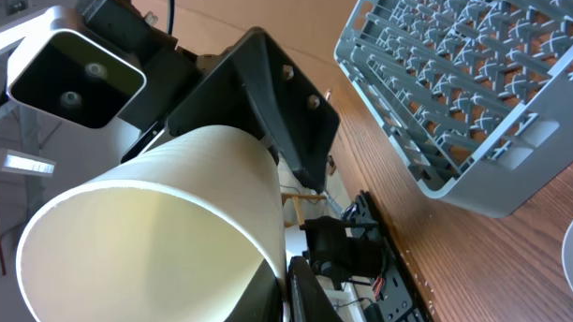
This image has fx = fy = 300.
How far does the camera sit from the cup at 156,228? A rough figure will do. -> 13 centimetres.
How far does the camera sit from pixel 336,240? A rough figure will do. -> 47 centimetres.
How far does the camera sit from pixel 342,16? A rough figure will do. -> 87 centimetres.
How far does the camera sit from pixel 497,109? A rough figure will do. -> 39 centimetres.
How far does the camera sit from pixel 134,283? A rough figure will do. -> 11 centimetres.
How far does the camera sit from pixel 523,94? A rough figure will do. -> 37 centimetres.
